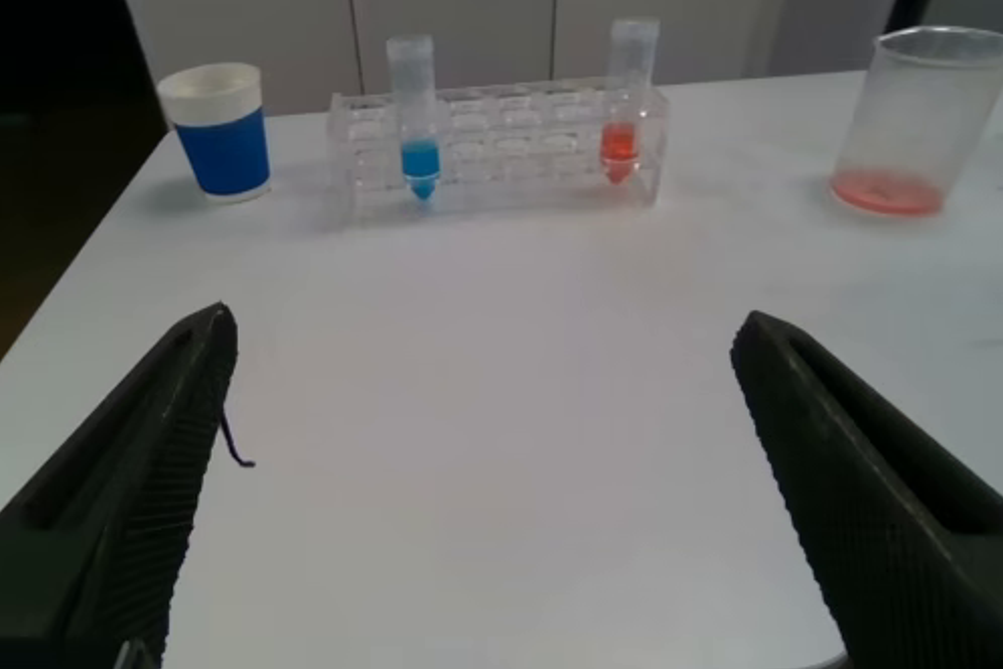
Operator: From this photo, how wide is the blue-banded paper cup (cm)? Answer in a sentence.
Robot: The estimated width of the blue-banded paper cup is 6.2 cm.
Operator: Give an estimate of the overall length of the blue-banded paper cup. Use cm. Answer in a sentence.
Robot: Measured end to end, the blue-banded paper cup is approximately 10.7 cm.
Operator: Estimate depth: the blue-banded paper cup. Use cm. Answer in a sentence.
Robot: From the viewpoint of this photo, the blue-banded paper cup is 51.5 cm away.
